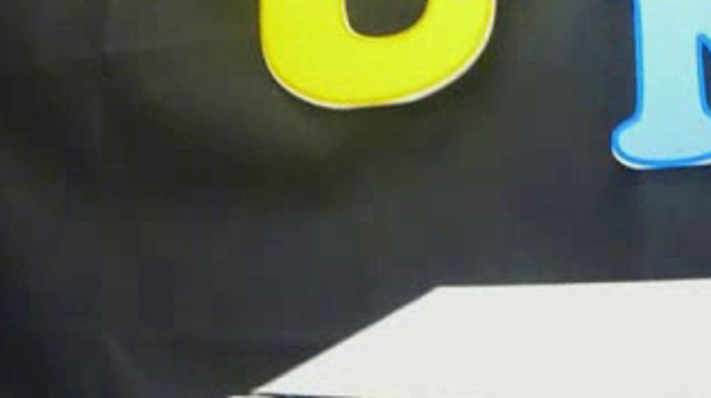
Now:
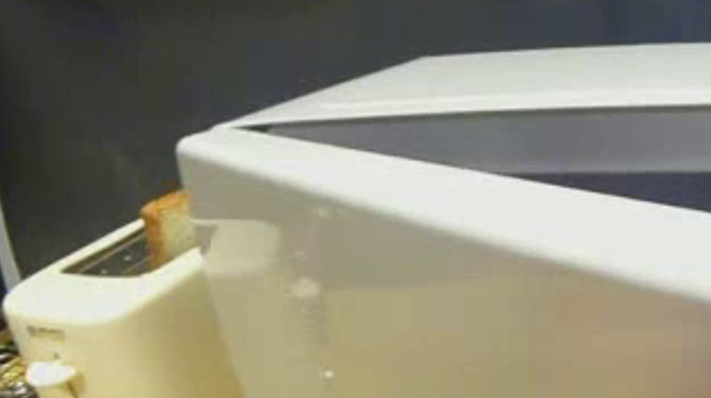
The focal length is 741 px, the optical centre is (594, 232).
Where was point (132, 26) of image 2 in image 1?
[130, 206]
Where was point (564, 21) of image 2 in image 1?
[578, 240]
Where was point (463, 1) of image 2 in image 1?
[472, 209]
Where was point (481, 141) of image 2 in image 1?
out of view
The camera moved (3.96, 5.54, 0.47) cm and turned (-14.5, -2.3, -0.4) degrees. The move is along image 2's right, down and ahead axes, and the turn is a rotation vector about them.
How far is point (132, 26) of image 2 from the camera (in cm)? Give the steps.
Match in image 1: (130, 206)
Lens distortion: too large to triangulate
Depth ≈ 71.5 cm
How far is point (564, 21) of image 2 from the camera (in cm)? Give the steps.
Match in image 1: (578, 240)
Lens distortion: too large to triangulate
Depth ≈ 68.0 cm
